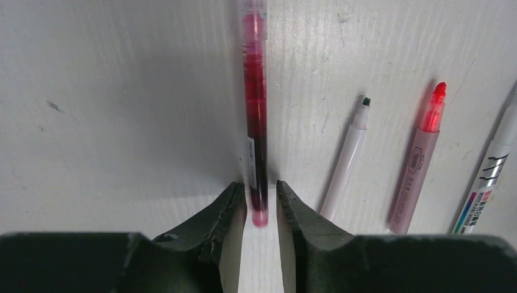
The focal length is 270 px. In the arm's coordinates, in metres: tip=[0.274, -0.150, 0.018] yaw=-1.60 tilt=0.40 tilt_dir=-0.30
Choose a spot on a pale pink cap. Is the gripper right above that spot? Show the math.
Pale pink cap: pixel (261, 215)
Where the gripper would land: (259, 181)
Gap right in the picture ≈ 0.001 m
Gap up in the picture ≈ -0.021 m
Picture right, in the arm's axes = (cos(yaw), sin(yaw)) = (cos(-1.60), sin(-1.60)) = (-0.029, -1.000)
Picture up, in the arm's axes = (-sin(yaw), cos(yaw)) = (1.000, -0.029)
Move = gap right × picture right + gap up × picture up = 0.001 × (-0.029, -1.000) + (-0.021) × (1.000, -0.029) = (-0.021, 0.000) m
New position = tip + move = (0.274, -0.150) + (-0.021, 0.000) = (0.253, -0.150) m
Length of the move = √((-0.021)² + 0.000²) = 0.021 m
Lined up (within 0.02 m)? 0.021 ≥ 0.02, so no
